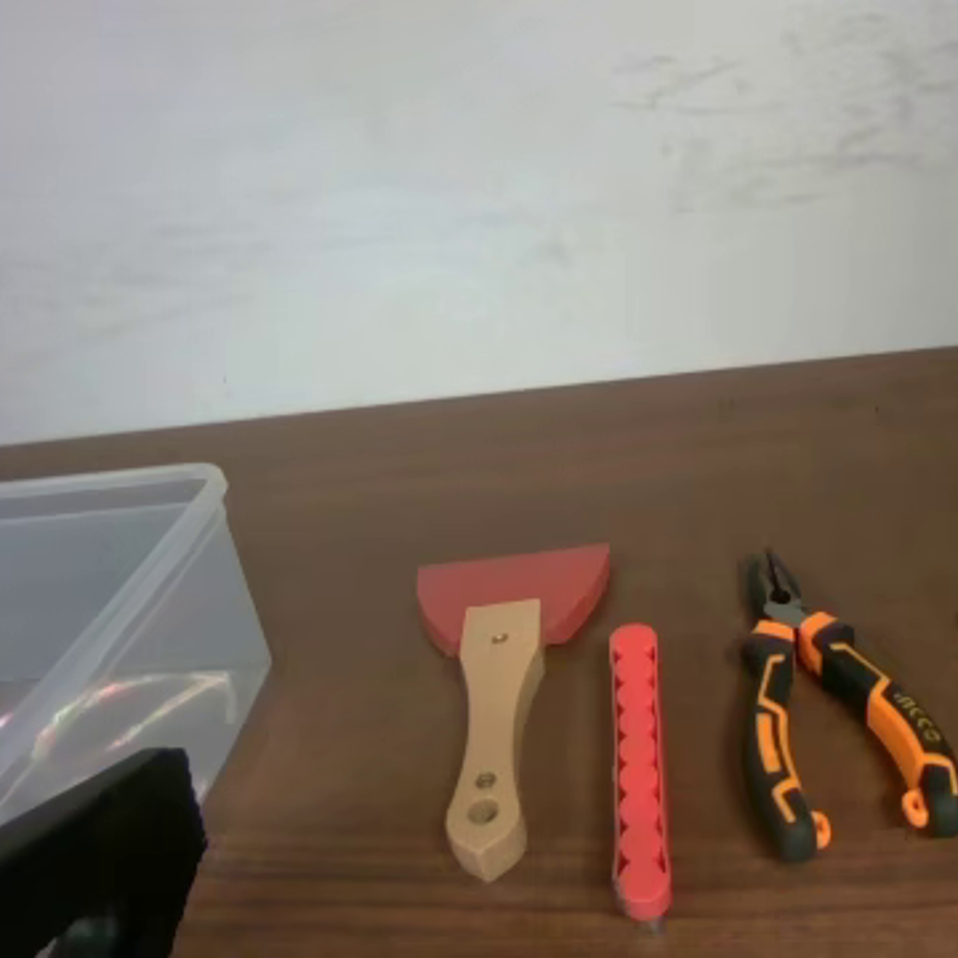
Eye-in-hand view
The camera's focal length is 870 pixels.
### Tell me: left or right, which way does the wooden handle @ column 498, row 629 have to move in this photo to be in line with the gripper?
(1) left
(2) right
2

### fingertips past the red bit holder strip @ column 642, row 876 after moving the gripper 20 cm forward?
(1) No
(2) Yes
2

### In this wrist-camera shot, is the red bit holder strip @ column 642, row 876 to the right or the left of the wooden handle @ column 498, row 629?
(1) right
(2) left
1

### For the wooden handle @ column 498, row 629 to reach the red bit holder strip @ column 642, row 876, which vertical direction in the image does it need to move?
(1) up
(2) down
2

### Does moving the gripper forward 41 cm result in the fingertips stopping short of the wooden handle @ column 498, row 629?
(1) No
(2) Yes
1

